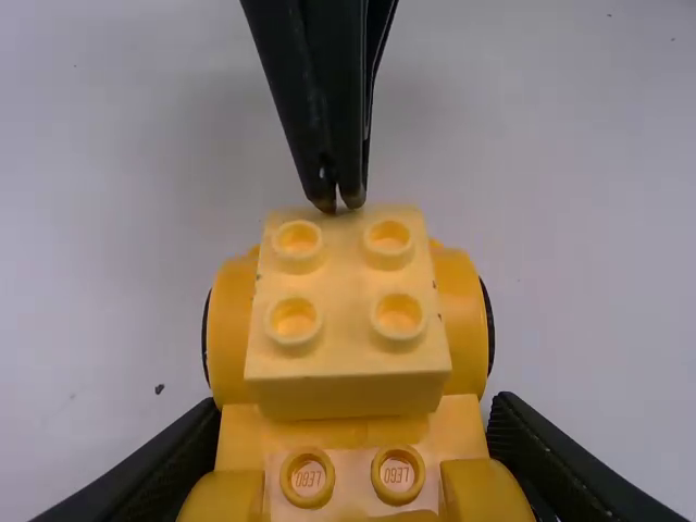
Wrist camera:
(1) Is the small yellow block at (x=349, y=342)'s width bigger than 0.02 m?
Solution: Yes.
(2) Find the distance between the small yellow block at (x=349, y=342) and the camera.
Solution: It's 6.9 cm away.
